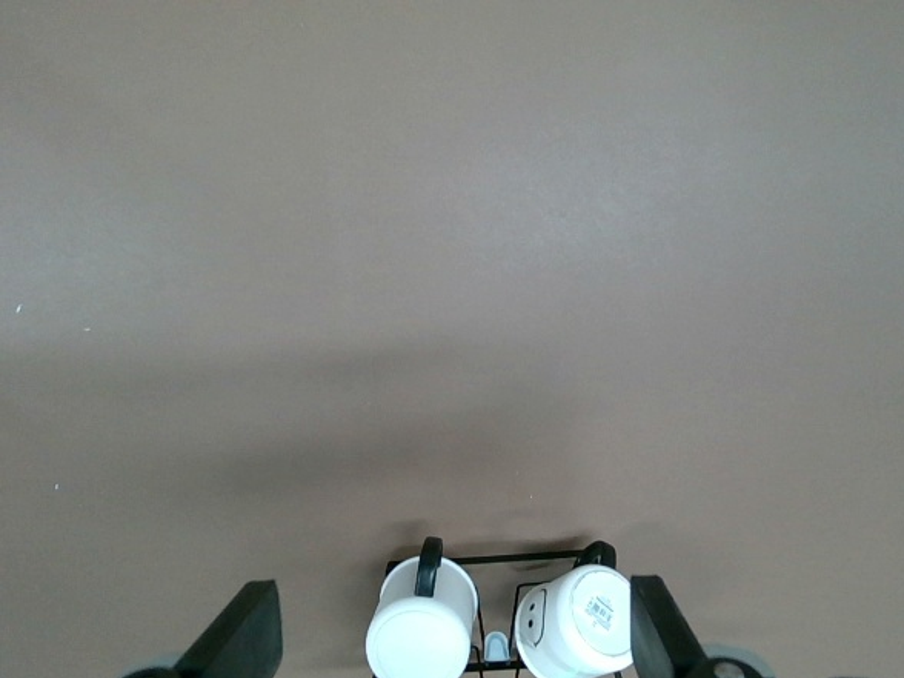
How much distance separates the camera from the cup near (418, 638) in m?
0.484 m
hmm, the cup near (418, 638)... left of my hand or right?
left
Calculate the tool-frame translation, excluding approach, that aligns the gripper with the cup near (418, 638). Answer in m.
left by 0.049 m and down by 0.195 m
